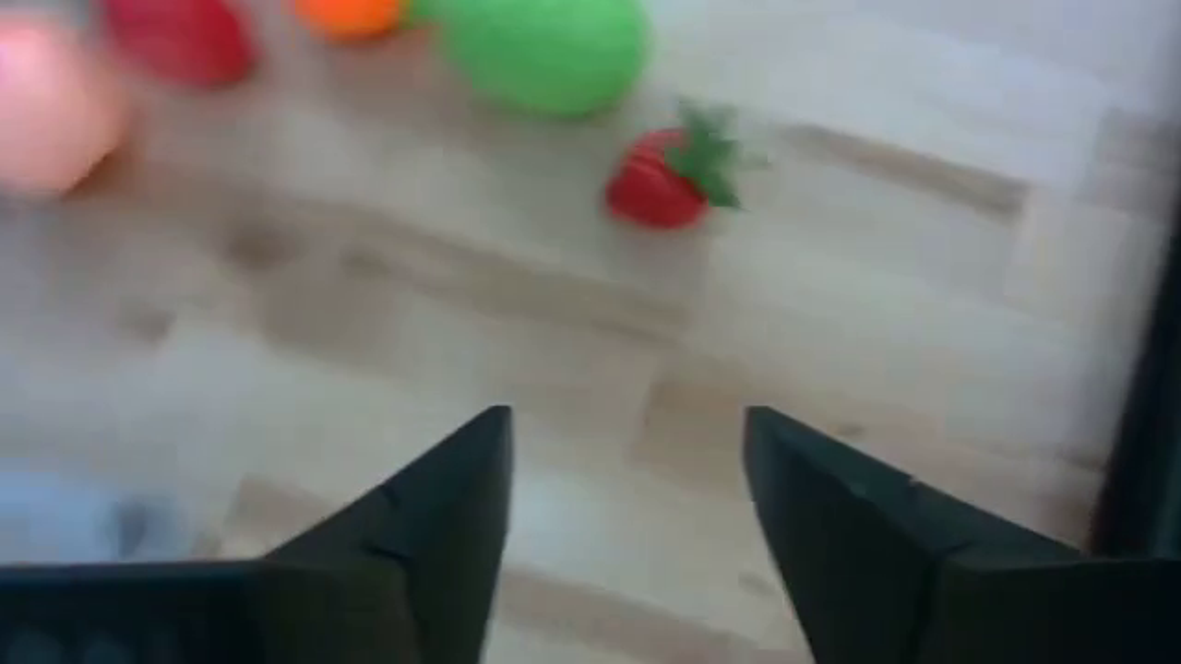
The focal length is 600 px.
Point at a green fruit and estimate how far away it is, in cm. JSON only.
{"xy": [547, 54], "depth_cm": 18.0}
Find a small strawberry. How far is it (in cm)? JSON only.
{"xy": [670, 183], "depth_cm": 19.5}
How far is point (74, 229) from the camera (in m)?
0.221
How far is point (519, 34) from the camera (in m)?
0.179
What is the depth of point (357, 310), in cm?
21.4
